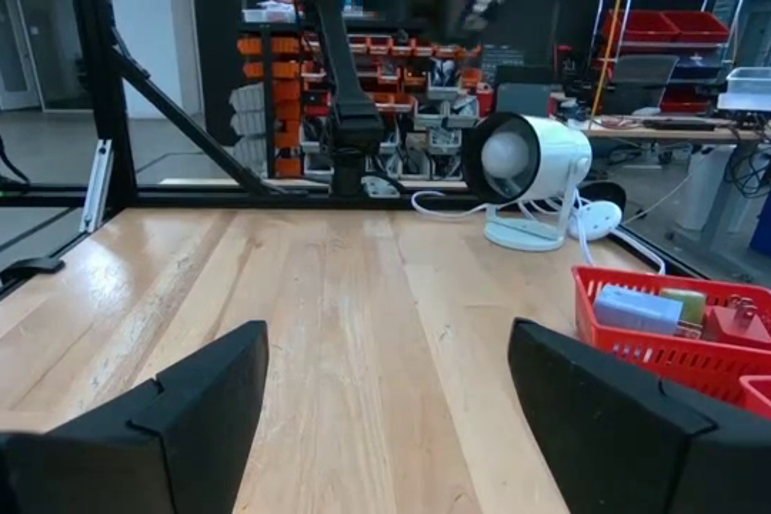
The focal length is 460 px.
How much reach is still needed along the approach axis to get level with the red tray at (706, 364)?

Approx. 0.167 m.

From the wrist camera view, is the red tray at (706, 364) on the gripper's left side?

No.

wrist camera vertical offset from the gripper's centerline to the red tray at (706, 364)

Down: 0.120 m.

